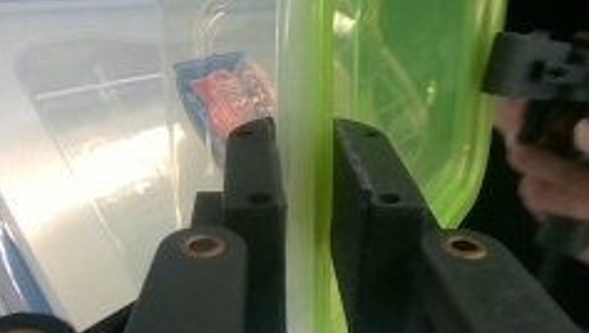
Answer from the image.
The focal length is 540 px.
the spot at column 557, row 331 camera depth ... 0.062 meters
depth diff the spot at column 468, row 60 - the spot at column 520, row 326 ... 0.147 meters
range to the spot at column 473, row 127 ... 0.213 meters
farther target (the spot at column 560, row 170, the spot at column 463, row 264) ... The spot at column 560, row 170
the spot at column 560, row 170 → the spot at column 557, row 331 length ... 0.220 meters
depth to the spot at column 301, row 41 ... 0.100 meters
